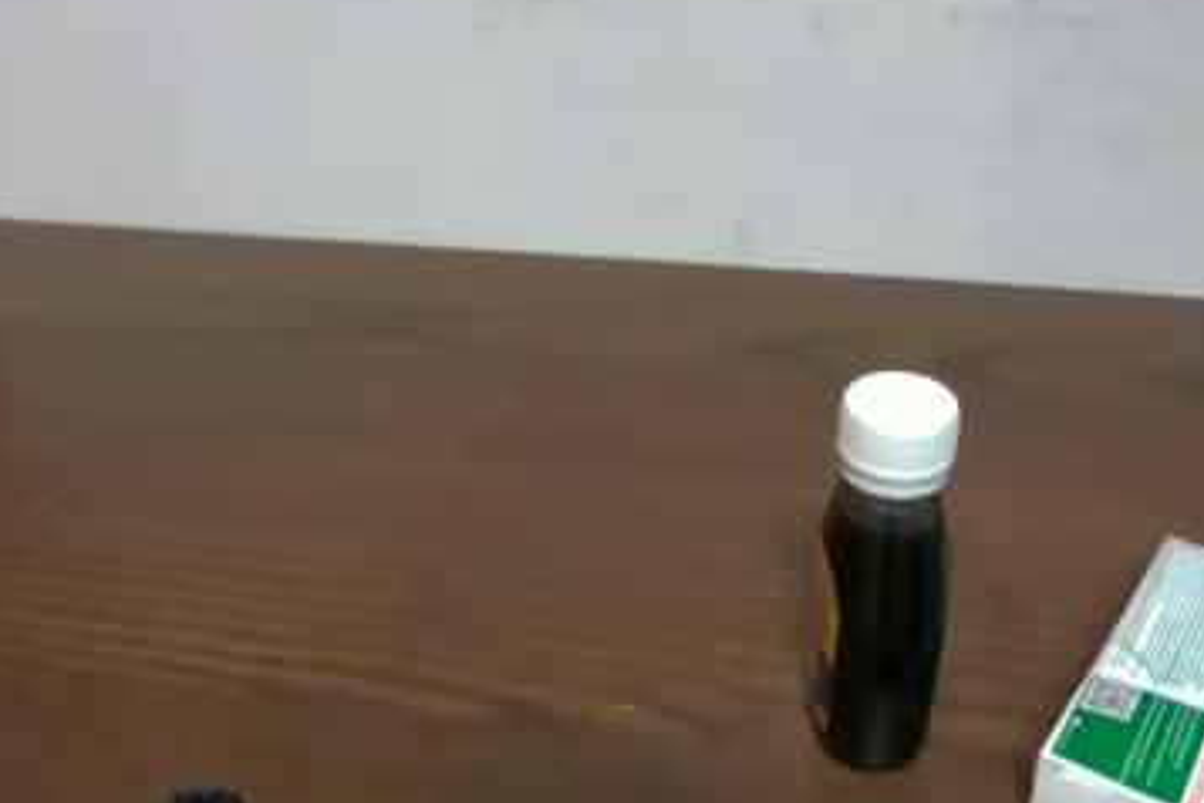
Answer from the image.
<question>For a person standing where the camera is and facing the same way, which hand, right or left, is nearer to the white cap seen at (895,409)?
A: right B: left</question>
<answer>A: right</answer>
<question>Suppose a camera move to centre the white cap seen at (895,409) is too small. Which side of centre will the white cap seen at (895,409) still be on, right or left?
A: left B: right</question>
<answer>B: right</answer>
